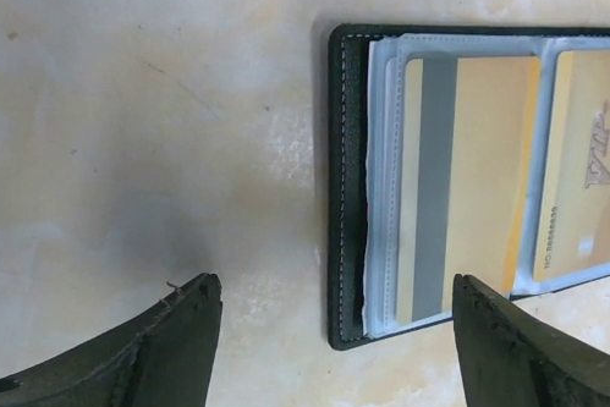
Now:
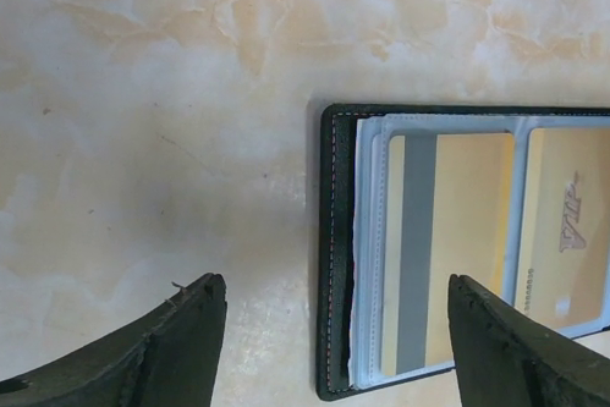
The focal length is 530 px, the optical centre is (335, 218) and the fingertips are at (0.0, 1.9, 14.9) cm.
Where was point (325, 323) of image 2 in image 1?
[337, 270]
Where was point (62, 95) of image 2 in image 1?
[30, 16]
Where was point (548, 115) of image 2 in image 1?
[577, 36]
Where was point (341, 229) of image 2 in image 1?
[353, 166]
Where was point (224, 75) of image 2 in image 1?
out of view
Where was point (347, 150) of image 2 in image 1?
[358, 78]
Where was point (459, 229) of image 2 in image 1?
[479, 163]
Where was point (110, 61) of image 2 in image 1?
out of view
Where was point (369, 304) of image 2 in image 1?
[384, 249]
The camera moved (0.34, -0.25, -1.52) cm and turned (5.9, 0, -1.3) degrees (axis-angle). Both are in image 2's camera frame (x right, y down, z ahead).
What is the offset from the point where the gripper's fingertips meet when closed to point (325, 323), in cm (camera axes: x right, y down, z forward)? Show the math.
In image 1: (337, 270)
Lens distortion: small
Corrected for the turn = (337, 270) rotated by (-5.9, 0, 1.3) degrees = (335, 326)
Parallax in x = 335 - 325 = 10 px
Pixels from centre = 335 - 335 = 0 px
Depth = (focal length * move right - pixels from centre * move ahead) / parallax = (530 * 0.34 - 0 * (-1.52)) / 10 = (180.2 - 0) / 10 = 180.2 / 10 = 18.0 cm
Right of the camera = (x - centre x) * depth / focal length = (325 - 335) * 18.0 / 530 = -0.3 cm
Down from the camera = (y - centre y) * depth / focal length = (323 - 218) * 18.0 / 530 = 3.6 cm
From the fingertips = (right, down, depth) - fingertips = (-0.3, 3.6, 18.0) - (0.0, 1.9, 14.9) = (-0.3, 1.7, 3.1) cm
Between the fingers? no
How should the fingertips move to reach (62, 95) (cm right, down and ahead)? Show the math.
In image 1: (30, 16)
Lens distortion: small
Corrected for the turn = (30, 16) rotated by (-5.9, 0, 1.3) degrees = (44, 70)
Parallax in y = 70 - 95 = -25 px
Pixels from centre = 70 - 218 = -148 px
Depth = (focal length * move down - pixels from centre * move ahead) / parallax = (530 * (-0.25) - (-148) * (-1.52)) / (-25) = (-132.5 - 224.96) / (-25) = -357.46 / (-25) = 14.3 cm
Right of the camera = (x - centre x) * depth / focal length = (62 - 335) * 14.3 / 530 = -7.4 cm
Down from the camera = (y - centre y) * depth / focal length = (95 - 218) * 14.3 / 530 = -3.3 cm
From the fingertips = (right, down, depth) - fingertips = (-7.4, -3.3, 14.3) - (0.0, 1.9, 14.9) = (-7.4, -5.2, -0.6) cm
Between the fingers? no
